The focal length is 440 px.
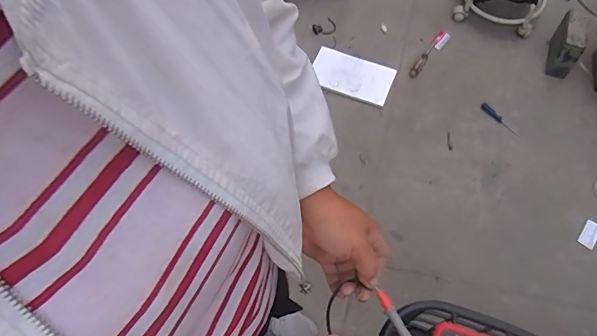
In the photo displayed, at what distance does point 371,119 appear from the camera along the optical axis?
1596 millimetres

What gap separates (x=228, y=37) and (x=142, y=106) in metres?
0.066

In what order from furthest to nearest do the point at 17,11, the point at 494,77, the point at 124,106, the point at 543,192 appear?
1. the point at 494,77
2. the point at 543,192
3. the point at 124,106
4. the point at 17,11

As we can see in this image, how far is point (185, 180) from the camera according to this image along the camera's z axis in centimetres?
23.3

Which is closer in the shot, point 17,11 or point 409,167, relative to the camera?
point 17,11

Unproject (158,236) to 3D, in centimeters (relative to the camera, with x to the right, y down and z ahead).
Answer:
(-6.7, 3.3, 22.5)

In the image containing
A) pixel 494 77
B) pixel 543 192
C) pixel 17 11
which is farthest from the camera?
pixel 494 77

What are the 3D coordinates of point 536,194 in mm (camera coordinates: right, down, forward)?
(796, 89, 1383)

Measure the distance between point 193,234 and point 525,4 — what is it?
71.98 inches

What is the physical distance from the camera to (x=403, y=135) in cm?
154.8

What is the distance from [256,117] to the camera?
261 millimetres

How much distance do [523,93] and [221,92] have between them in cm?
153.3

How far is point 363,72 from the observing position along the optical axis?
1.656 metres

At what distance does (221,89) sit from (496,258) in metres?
1.308

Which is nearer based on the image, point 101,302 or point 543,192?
point 101,302

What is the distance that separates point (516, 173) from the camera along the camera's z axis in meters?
1.459

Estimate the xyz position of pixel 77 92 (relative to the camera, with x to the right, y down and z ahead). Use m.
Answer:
(-0.084, -0.029, 0.185)

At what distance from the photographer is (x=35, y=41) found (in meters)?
0.174

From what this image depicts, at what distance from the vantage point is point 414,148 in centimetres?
150.8

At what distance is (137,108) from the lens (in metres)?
0.207

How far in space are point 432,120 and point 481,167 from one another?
0.237m

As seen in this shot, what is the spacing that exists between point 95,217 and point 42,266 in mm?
27

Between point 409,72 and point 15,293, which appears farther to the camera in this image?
point 409,72
